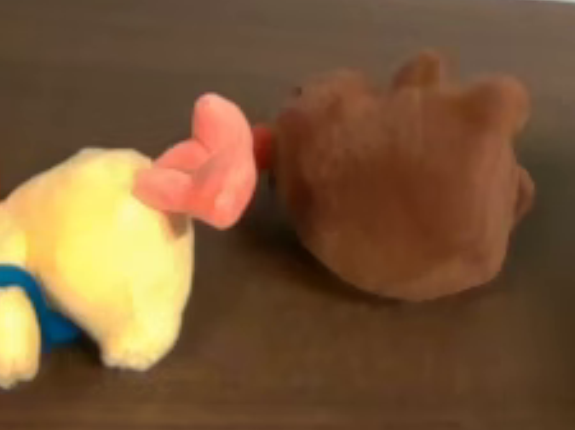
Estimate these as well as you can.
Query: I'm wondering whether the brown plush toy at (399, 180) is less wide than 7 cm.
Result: No
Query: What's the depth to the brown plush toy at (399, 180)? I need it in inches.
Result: 12.8
